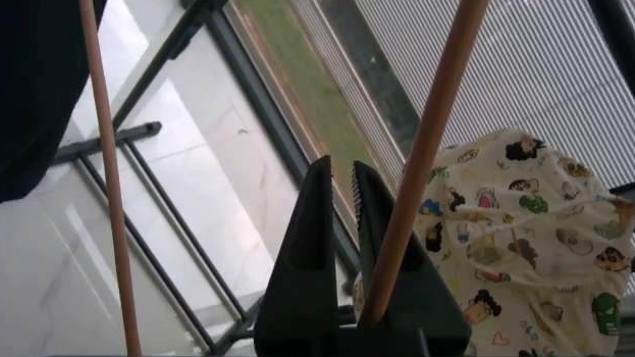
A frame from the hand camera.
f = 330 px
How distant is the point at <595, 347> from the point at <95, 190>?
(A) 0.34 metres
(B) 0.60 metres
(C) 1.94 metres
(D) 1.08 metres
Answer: D
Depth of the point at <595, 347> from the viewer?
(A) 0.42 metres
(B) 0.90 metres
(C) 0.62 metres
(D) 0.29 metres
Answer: A
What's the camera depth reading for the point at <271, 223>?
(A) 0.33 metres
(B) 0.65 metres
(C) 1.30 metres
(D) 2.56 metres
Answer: C
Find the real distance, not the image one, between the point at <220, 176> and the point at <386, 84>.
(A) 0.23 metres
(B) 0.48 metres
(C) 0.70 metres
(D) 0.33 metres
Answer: C
